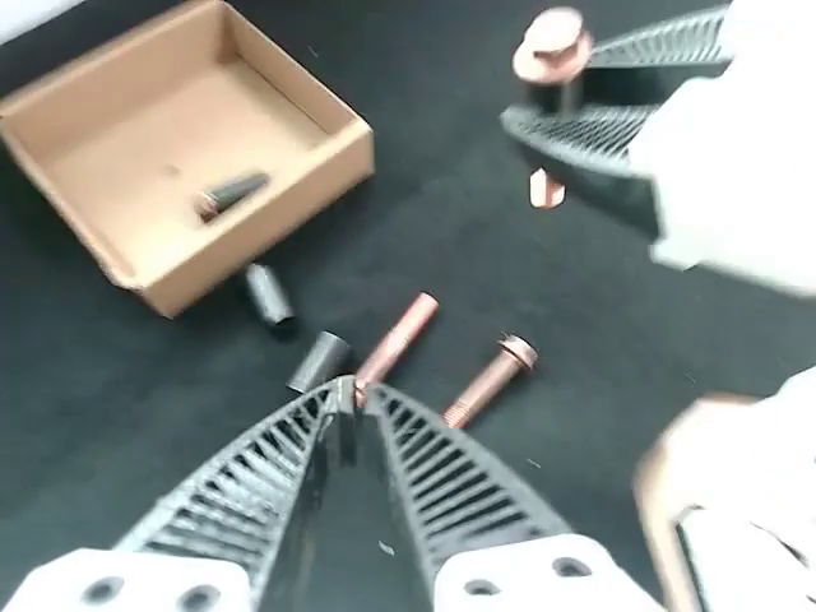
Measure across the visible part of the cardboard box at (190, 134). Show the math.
Physical size: about 16.3 cm
Edges: (69, 223), (293, 60)
Size in pixels = sqrt((293 - 69)^2 + (223 - 60)^2) = 277 px
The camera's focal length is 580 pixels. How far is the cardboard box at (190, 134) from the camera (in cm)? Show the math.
Distance from the camera = focal length * physical size / size in pixels = 580 * 16.3 / 277 = 34.1 cm
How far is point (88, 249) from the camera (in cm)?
33.1
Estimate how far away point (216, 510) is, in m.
0.087
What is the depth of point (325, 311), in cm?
32.1
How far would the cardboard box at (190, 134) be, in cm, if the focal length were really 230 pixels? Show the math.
Distance from the camera = focal length * physical size / size in pixels = 230 * 16.3 / 277 = 13.5 cm
